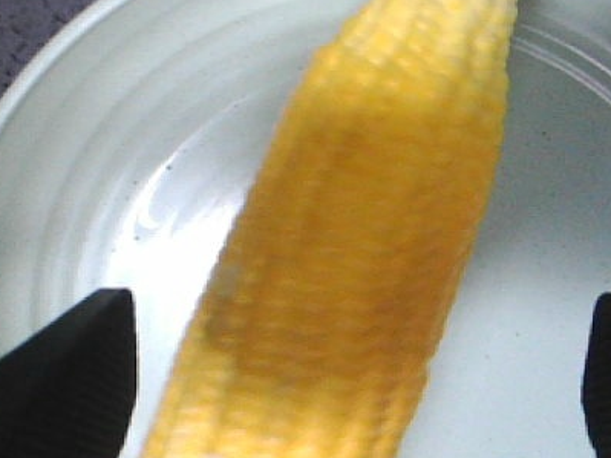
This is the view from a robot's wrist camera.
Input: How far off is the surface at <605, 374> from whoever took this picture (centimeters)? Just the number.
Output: 11.2
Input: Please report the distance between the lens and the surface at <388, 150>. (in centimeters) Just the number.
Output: 12.8
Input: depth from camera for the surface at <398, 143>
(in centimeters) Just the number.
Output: 12.8
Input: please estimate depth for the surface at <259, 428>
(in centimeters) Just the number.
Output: 13.1
